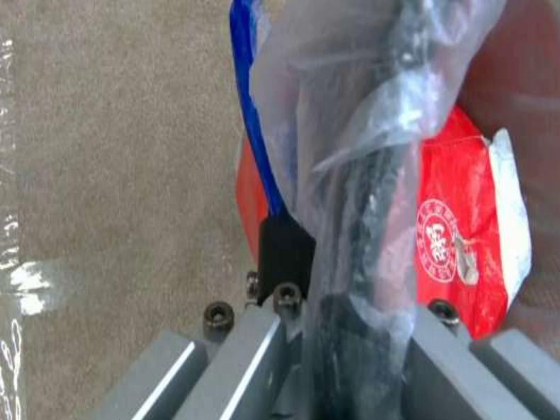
The camera sees point [59, 253] at a depth of 37.8 cm.
Point [74, 367] is at a depth of 36.9 cm.
Point [115, 328] sits 38.3 cm from the camera.
